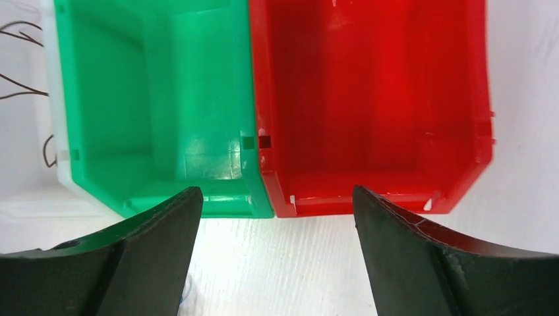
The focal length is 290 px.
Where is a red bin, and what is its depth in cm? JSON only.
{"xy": [373, 108], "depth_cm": 22.3}
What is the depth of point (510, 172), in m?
0.212
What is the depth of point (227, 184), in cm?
22.0
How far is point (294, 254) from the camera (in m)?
0.242
